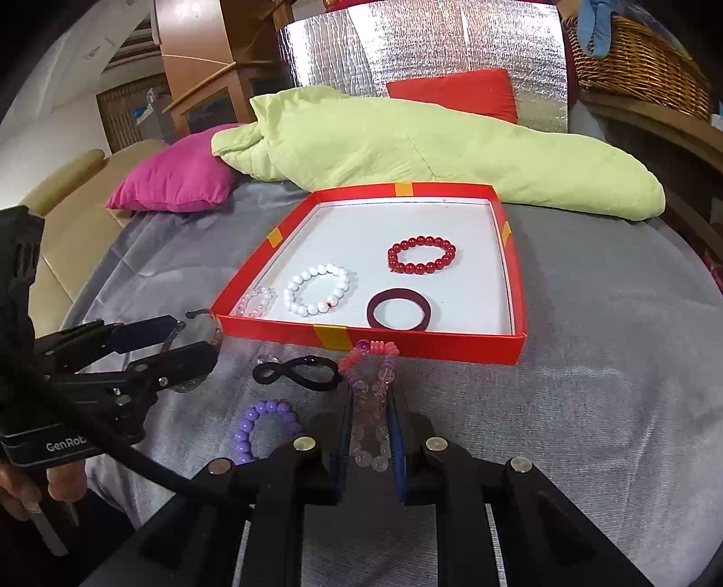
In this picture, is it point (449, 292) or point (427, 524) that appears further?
point (449, 292)

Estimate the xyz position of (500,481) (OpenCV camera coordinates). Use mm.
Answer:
(38, 46, 61)

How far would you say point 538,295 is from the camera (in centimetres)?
21.2

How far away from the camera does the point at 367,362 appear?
0.135m

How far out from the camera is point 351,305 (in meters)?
0.238

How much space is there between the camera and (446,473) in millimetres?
62

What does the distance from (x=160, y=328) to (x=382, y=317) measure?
0.173 m

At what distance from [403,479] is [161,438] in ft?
0.754

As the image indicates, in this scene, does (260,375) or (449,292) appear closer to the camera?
(260,375)

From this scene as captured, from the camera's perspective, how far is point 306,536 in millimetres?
121

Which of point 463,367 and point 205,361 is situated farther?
point 463,367

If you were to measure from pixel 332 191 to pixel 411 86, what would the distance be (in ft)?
2.173

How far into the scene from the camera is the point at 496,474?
64 millimetres

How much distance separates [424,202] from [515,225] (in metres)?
0.129

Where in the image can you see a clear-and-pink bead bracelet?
(371, 398)

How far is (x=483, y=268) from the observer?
9.46 inches

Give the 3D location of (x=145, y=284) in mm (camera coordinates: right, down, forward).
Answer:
(-417, -64, 401)

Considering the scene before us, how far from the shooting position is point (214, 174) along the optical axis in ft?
1.604
